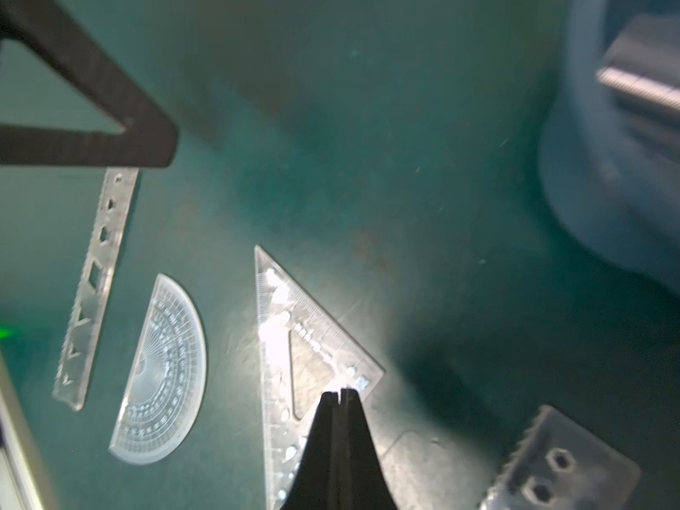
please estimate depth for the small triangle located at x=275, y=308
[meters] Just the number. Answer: 0.153
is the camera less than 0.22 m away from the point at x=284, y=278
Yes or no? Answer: yes
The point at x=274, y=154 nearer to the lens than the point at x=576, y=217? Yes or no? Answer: no
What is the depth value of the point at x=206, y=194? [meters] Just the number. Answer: 0.177
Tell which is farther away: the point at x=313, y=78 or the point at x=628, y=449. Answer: point at x=313, y=78
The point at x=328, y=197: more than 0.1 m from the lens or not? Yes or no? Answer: yes
